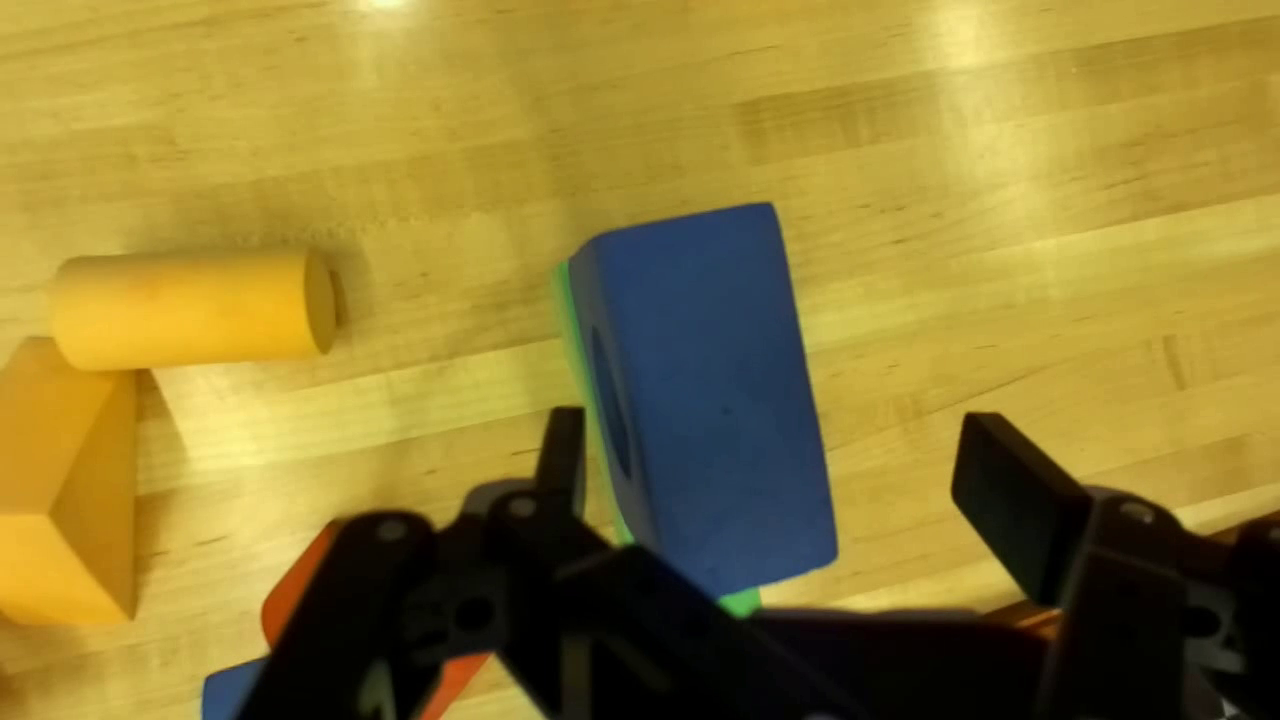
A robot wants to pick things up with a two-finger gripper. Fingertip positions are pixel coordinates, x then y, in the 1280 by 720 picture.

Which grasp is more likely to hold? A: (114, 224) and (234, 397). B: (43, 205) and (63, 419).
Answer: A

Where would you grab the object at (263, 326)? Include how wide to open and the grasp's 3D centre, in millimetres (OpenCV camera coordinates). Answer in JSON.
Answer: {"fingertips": [[211, 224], [227, 392]], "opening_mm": 59, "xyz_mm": [-148, -18, 258]}

